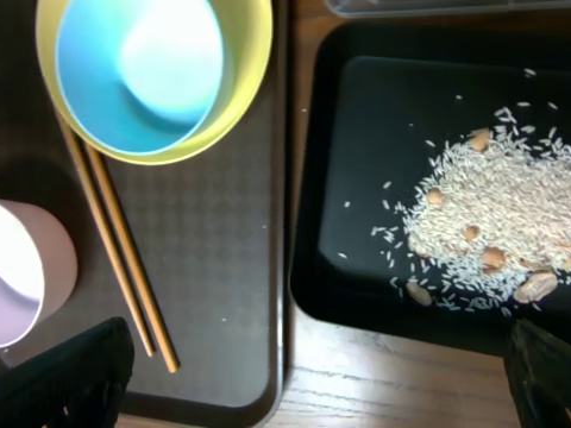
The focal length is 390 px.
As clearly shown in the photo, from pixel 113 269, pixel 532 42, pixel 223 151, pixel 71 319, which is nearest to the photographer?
pixel 532 42

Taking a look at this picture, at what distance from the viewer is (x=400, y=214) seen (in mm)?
264

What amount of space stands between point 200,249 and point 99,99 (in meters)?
0.131

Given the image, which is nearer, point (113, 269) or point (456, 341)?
point (456, 341)

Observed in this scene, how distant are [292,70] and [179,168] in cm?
11.4

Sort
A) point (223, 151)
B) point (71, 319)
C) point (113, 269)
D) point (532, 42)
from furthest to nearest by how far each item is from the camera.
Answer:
point (71, 319)
point (113, 269)
point (223, 151)
point (532, 42)

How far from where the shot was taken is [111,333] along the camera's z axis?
3.63 inches

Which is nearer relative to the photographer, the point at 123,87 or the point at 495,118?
the point at 495,118

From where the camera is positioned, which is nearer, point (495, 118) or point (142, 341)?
point (495, 118)

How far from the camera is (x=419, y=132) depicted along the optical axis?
0.832ft

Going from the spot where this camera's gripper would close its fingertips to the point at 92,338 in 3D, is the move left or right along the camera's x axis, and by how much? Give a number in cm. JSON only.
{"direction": "left", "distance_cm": 4.9}

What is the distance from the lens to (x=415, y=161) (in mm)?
256

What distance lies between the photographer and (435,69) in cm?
24.6

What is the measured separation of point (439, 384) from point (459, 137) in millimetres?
178

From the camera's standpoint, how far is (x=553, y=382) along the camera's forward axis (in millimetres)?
74

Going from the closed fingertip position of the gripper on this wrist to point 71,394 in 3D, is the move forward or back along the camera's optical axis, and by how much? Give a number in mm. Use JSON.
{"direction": "back", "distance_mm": 18}

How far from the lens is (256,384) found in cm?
31.3

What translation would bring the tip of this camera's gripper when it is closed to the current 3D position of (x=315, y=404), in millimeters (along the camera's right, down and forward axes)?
(18, 117, 209)

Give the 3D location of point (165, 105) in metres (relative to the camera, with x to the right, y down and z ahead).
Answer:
(-0.090, -0.082, 0.298)

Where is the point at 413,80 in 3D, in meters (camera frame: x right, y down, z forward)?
(0.086, -0.089, 0.251)

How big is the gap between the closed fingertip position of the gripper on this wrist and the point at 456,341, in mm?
181

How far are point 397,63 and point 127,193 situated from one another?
230 millimetres

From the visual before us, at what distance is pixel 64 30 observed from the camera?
0.262 metres

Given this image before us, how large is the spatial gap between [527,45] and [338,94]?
0.391ft

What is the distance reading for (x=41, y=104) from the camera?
33.3cm

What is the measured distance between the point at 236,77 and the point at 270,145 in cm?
5.2

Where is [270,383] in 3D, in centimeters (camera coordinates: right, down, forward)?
(-1.1, 13.3, 30.5)
